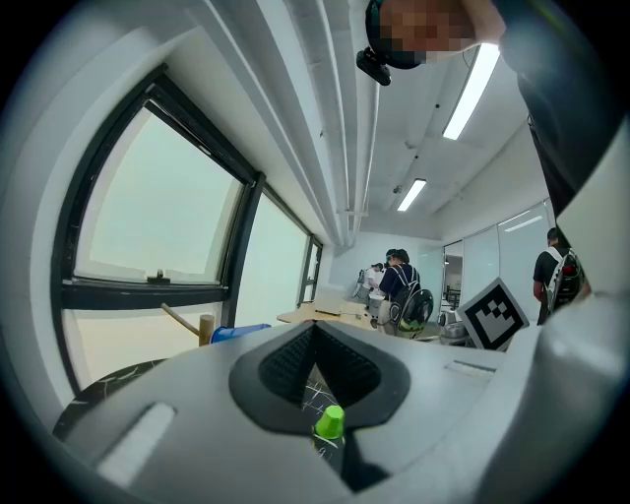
The photo places pixel (319, 123) at a depth of 0.77 m.
Between pixel (398, 175) and pixel (238, 323), the one lying at greater depth is pixel (398, 175).
Depth-wise, of pixel (369, 221) and pixel (419, 166), the nearer is pixel (419, 166).
Along the camera's viewing axis, pixel (247, 195) is 0.96 m out.
distance from pixel (319, 123) to pixel (238, 323) is roughly 1.58 m
Taking depth into account, pixel (247, 195) and pixel (403, 217) are 4.58 m apart.
The depth at pixel (403, 217) is 4.17 m.
Pixel (419, 166) and pixel (369, 221) sit about 2.22 m from each other.
